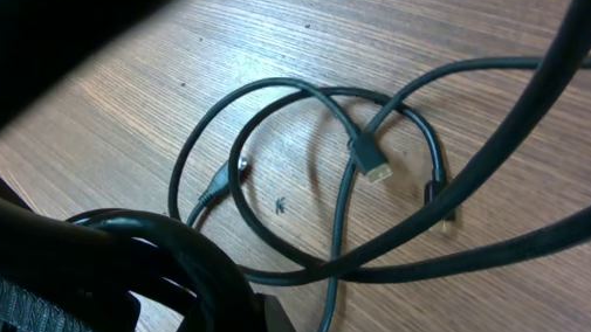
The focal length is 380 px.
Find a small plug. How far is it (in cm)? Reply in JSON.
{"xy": [369, 158], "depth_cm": 22.5}
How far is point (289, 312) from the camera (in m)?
0.243
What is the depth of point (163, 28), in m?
0.334
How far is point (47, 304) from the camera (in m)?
0.080
